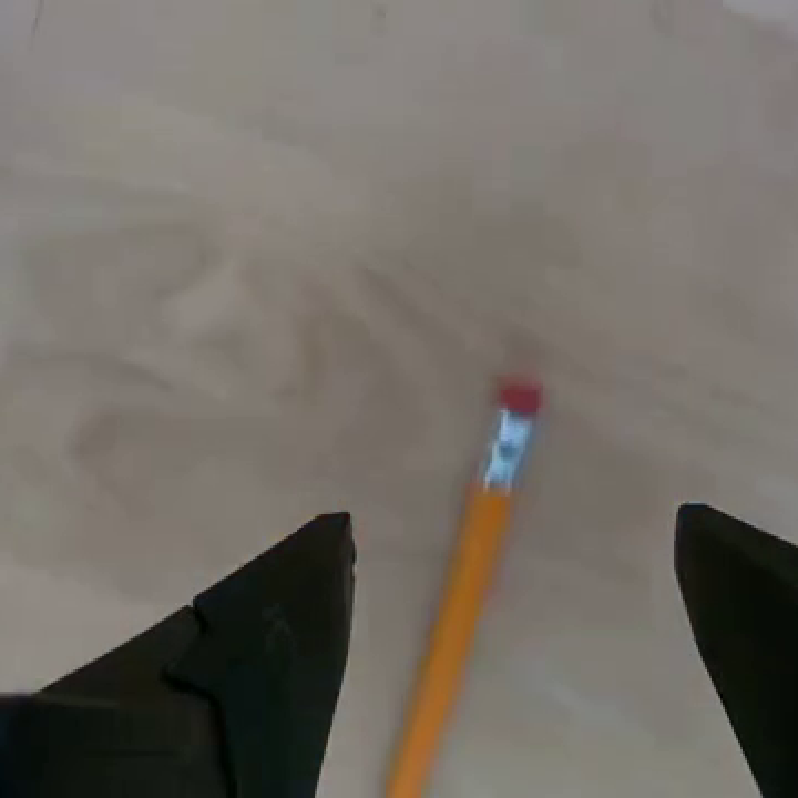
Moving straight along its axis, the tool tip reaches the level of the pencil @ (x=462, y=599) after 2.5 cm.
The lateral offset of the pencil @ (x=462, y=599) from the gripper fingertips is 0.7 cm to the left.
